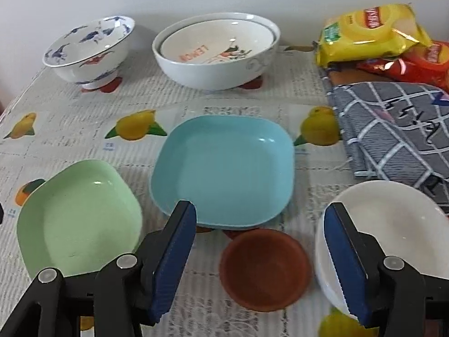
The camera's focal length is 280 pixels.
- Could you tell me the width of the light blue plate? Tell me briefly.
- Something like 14.5 centimeters.
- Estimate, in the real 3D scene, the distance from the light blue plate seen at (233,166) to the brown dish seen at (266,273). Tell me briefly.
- Close to 12.9 centimeters.
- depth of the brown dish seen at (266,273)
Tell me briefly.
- 21.5 centimeters.
